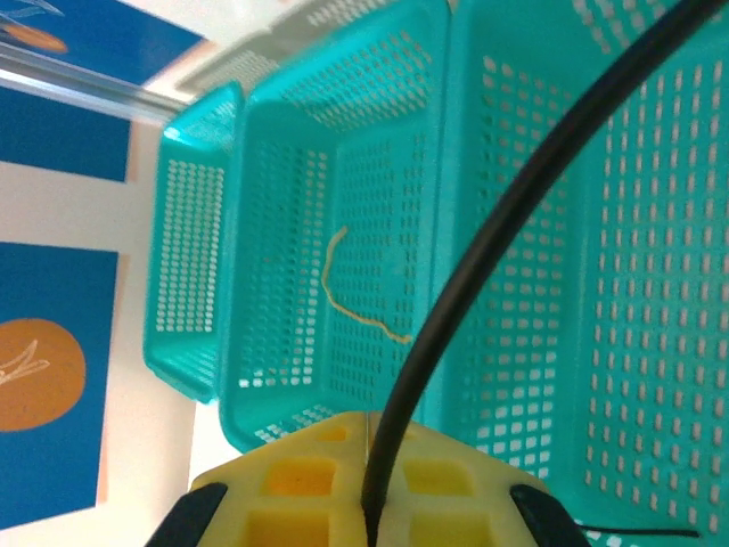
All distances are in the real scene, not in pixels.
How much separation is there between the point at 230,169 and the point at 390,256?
19.0 centimetres

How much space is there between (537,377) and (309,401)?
0.26m

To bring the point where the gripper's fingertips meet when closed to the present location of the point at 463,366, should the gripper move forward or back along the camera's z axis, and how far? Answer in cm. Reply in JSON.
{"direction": "forward", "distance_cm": 15.5}

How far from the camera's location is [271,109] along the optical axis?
0.44m

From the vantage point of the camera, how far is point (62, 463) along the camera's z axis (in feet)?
2.23

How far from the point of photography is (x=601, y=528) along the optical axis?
258 mm

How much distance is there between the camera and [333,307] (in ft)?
1.57

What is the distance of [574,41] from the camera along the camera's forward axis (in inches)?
10.53

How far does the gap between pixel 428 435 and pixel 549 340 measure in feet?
0.76

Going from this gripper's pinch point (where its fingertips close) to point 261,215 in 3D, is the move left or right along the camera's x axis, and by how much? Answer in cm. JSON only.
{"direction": "left", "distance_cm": 10.4}

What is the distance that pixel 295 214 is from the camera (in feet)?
1.55

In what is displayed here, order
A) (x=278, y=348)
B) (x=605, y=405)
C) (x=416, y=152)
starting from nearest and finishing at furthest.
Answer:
(x=605, y=405), (x=416, y=152), (x=278, y=348)

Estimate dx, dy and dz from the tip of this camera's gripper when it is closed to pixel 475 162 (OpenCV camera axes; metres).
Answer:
(0.061, -0.095, 0.154)

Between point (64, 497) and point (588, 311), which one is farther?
point (64, 497)

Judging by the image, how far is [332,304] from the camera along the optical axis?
0.47m

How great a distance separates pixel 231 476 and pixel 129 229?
2.420 feet

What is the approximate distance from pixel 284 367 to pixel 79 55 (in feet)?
1.58

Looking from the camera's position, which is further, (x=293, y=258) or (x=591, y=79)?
(x=293, y=258)

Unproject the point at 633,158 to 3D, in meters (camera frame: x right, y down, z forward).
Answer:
(0.166, -0.070, 0.271)

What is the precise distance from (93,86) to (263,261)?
42.0cm

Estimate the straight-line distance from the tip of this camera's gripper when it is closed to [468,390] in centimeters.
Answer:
17.1

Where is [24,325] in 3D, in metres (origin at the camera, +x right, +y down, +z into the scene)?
(-0.481, 0.074, 0.631)

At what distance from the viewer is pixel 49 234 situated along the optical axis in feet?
2.10

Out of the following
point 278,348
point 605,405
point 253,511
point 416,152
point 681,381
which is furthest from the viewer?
point 278,348

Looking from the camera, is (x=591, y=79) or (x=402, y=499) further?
(x=591, y=79)

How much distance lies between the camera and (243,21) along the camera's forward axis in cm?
43.4

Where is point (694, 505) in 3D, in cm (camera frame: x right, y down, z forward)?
(17.8, 12.4, 23.8)
